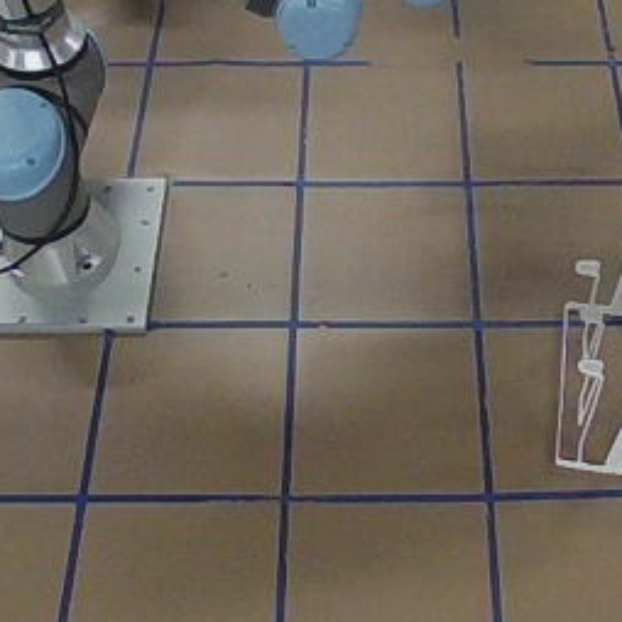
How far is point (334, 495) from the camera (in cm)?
106.4
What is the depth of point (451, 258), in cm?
122.9
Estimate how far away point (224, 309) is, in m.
1.192
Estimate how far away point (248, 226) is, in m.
1.260
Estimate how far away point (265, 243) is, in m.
1.248
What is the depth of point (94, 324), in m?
1.178
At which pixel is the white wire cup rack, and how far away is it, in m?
(613, 353), 1.151 m
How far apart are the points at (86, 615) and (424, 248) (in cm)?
63.1
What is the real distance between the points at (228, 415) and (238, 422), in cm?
1.6
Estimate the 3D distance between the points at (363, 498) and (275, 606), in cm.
15.9
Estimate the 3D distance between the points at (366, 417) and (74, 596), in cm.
39.1
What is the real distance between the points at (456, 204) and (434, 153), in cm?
10.3
